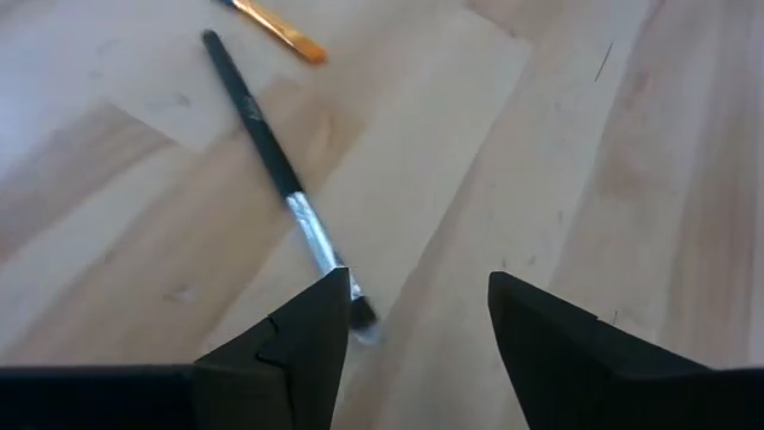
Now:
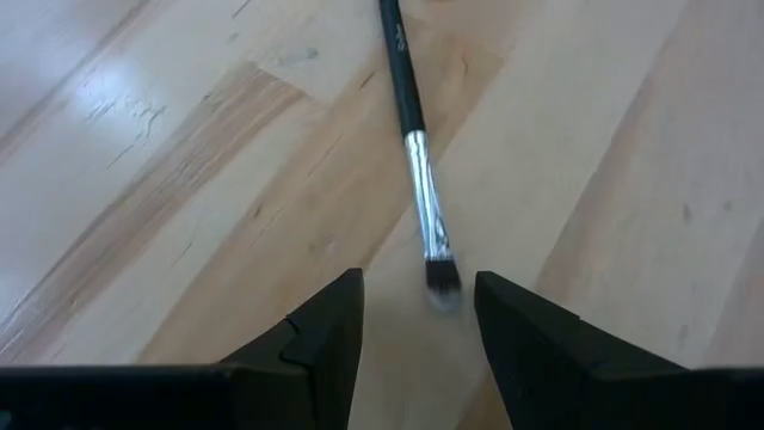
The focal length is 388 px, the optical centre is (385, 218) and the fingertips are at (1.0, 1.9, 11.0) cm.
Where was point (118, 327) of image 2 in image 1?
out of view
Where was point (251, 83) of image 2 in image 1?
[112, 123]
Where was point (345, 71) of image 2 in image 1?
[216, 121]
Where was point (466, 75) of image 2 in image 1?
[331, 136]
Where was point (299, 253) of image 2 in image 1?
[151, 303]
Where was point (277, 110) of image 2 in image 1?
[141, 154]
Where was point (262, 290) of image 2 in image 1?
[107, 341]
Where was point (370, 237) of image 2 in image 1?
[229, 286]
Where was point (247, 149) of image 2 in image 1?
[104, 191]
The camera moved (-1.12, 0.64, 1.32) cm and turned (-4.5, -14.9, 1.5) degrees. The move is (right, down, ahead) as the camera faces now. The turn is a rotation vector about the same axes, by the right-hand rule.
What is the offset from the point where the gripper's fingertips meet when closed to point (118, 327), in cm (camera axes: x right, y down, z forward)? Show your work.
In image 1: out of view, so can't triangulate
Estimated depth ≈ 11.9 cm
Right of the camera = (x - centre x) * depth / focal length = (118 - 385) * 11.9 / 388 = -8.2 cm
Down from the camera = (y - centre y) * depth / focal length = (327 - 218) * 11.9 / 388 = 3.3 cm
Offset = (right, down, depth) - fingertips = (-8.2, 3.3, 11.9) - (1.0, 1.9, 11.0) = (-9.2, 1.4, 0.9) cm
Between the fingers? no
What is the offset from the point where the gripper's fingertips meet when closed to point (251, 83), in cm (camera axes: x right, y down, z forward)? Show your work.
In image 1: (112, 123)
Lens distortion: small
Corrected for the turn = (112, 123) rotated by (4.5, 14.9, -1.5) degrees = (236, 110)
Parallax in y = 110 - 83 = 27 px
Pixels from centre = 110 - 218 = -108 px
Depth = (focal length * move down - pixels from centre * move ahead) / parallax = (388 * 0.64 - (-108) * 1.32) / 27 = (248.32 - (-142.56)) / 27 = 390.88 / 27 = 14.5 cm
Right of the camera = (x - centre x) * depth / focal length = (251 - 385) * 14.5 / 388 = -5.0 cm
Down from the camera = (y - centre y) * depth / focal length = (83 - 218) * 14.5 / 388 = -5.0 cm
Offset = (right, down, depth) - fingertips = (-5.0, -5.0, 14.5) - (1.0, 1.9, 11.0) = (-6.0, -6.9, 3.5) cm
Between the fingers? no
